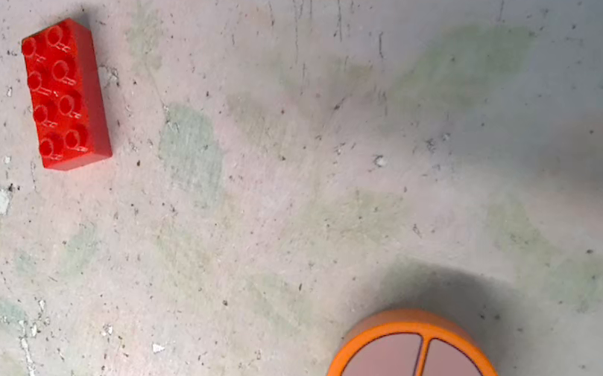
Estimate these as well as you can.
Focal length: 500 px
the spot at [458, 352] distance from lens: 20 cm
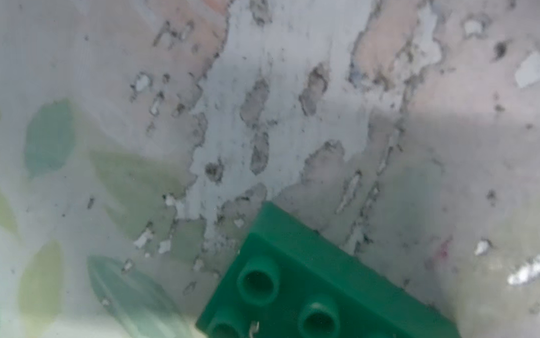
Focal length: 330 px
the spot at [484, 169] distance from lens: 8 cm
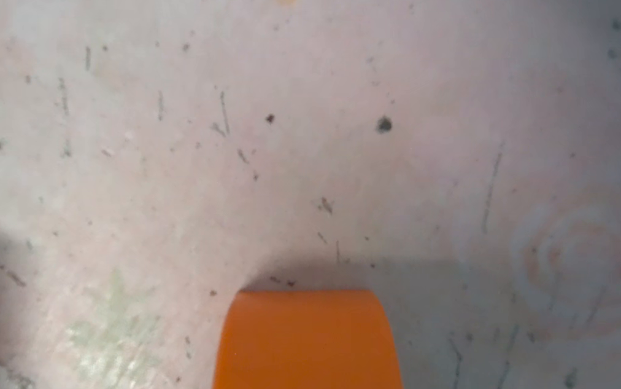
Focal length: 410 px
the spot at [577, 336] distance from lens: 10 cm
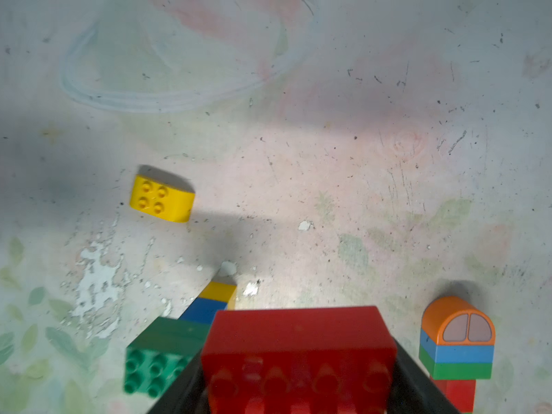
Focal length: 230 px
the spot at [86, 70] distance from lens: 27 cm
